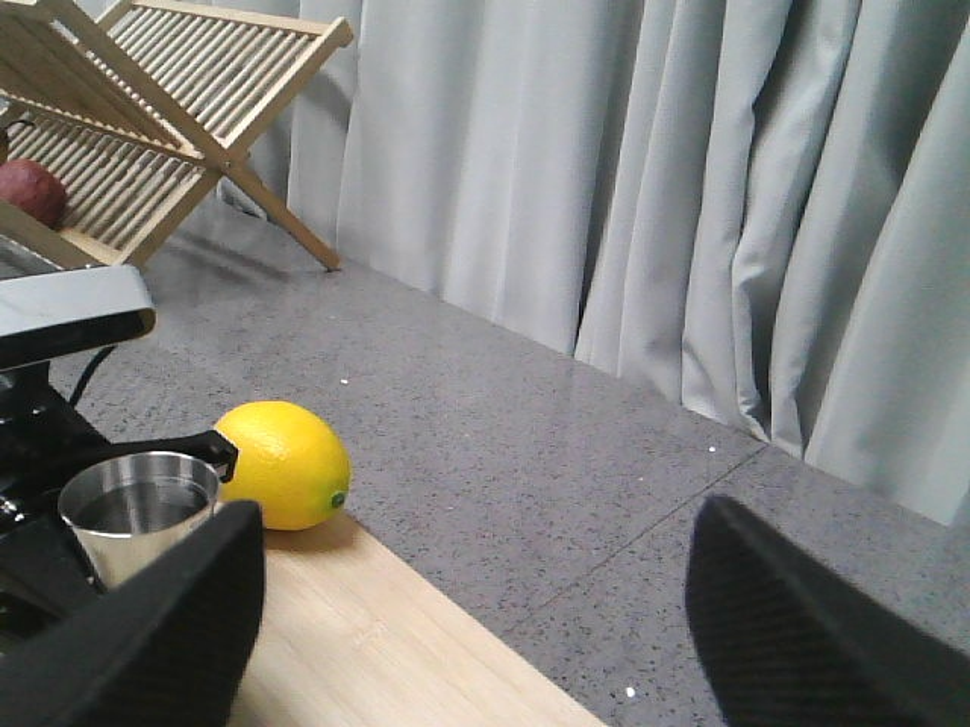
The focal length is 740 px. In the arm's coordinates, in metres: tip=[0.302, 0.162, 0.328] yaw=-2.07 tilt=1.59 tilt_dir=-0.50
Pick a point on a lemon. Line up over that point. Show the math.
Lemon: pixel (294, 462)
Spot straight below the gripper: below the image
Gap right in the image ≈ -0.086 m
Gap up in the image ≈ 0.235 m
Image right, in the arm's axes = (cos(yaw), sin(yaw)) = (cos(-2.07), sin(-2.07)) = (-0.479, -0.878)
Image up, in the arm's axes = (-sin(yaw), cos(yaw)) = (0.878, -0.479)
Move = gap right * image right + gap up * image up = -0.086 * (-0.479, -0.878) + 0.235 * (0.878, -0.479) = (0.248, -0.037) m
Target = tip + move = (0.302, 0.162) + (0.248, -0.037) = (0.550, 0.125) m
Distance to move = sqrt(0.248^2 + (-0.037)^2) = 0.251 m
Already lined up (within 0.02 m)? 0.251 >= 0.02, so no
